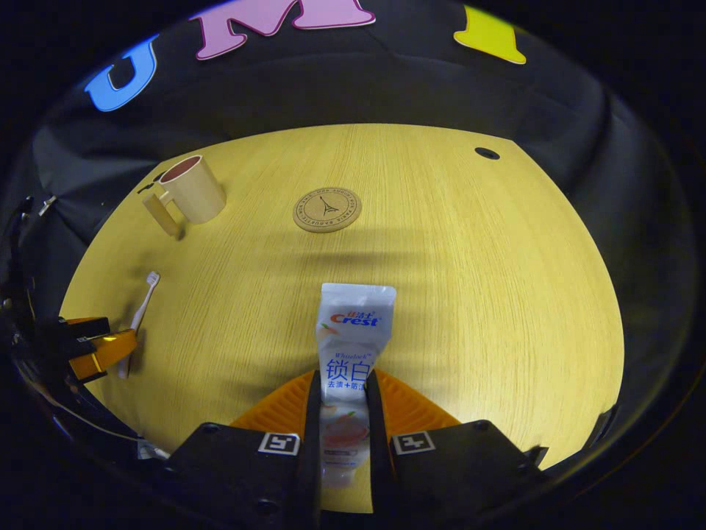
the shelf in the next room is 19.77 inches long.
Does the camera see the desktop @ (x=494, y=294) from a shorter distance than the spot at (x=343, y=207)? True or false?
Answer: true
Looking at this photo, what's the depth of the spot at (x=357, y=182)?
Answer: around 35.8cm
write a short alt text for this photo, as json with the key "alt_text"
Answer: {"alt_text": "a gripper holding a crest toothpaste tube over a wooden table with a mug, a round coaster and a toothbrush"}
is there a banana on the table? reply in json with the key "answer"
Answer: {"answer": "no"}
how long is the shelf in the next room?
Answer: the shelf in the next room is 19.77 inches long.
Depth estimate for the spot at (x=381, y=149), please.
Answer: around 41.7cm
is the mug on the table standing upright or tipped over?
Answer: standing upright
